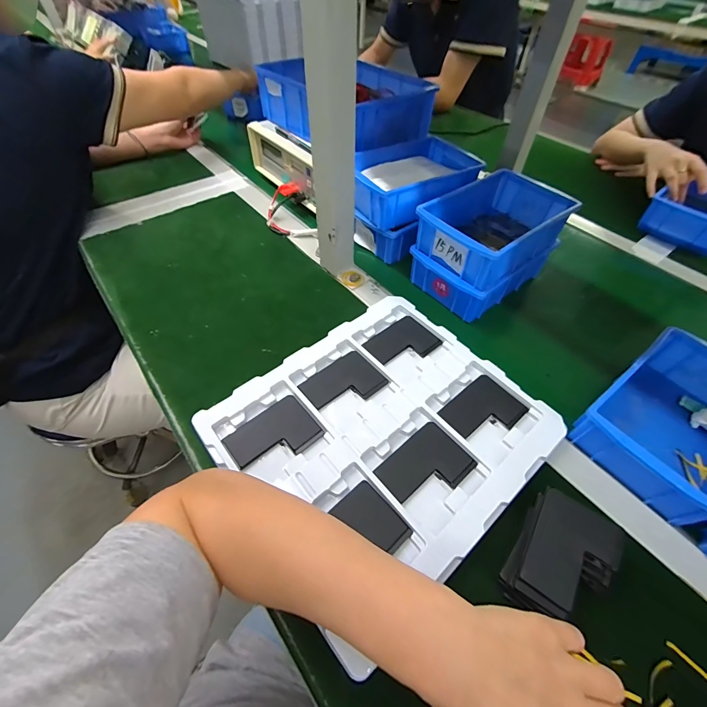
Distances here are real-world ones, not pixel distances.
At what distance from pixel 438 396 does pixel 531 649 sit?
236 mm

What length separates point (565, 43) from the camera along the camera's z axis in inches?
21.93

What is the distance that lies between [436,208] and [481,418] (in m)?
0.292

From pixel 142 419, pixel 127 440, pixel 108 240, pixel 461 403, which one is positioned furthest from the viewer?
pixel 127 440

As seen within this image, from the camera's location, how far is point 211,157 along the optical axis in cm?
81.7

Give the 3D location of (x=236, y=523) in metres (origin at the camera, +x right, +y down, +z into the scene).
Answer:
(-0.083, 0.120, 0.242)

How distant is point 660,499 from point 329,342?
387 mm

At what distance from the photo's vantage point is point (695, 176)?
630mm

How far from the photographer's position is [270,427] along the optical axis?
38.0 centimetres

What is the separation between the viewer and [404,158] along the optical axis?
1.927 ft

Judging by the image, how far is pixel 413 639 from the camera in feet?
0.639

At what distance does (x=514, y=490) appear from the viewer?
338 mm

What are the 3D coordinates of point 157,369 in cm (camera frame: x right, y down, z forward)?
(-25.2, 2.1, 44.0)

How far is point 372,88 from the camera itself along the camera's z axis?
674mm

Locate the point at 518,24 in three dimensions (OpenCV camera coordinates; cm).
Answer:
(42.6, -84.9, 88.0)

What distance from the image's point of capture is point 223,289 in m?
0.531

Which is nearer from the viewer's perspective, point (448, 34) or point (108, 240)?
point (108, 240)

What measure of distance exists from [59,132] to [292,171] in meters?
0.352

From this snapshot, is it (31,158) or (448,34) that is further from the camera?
(448,34)

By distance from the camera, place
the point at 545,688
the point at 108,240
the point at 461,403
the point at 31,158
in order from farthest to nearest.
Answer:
the point at 108,240 > the point at 31,158 > the point at 461,403 > the point at 545,688

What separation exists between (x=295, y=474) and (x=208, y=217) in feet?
1.794

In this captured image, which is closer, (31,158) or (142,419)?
(31,158)

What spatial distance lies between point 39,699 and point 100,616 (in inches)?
1.31
